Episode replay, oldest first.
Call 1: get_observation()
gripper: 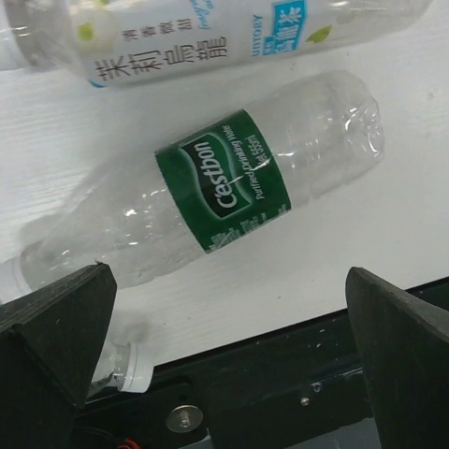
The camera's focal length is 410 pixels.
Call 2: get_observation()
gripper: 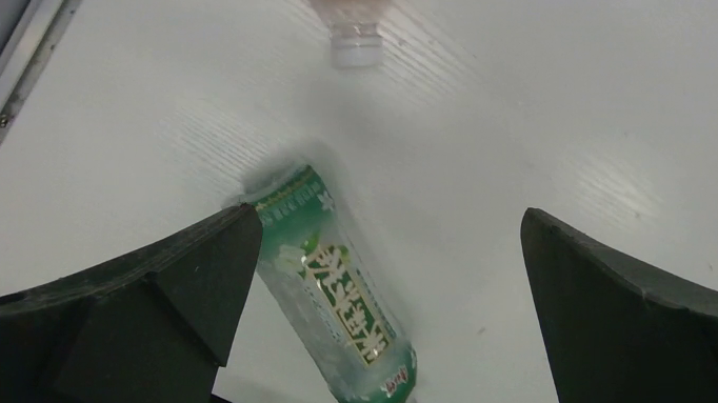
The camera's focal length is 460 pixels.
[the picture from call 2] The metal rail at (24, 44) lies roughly 30.3 cm from the fingertips.
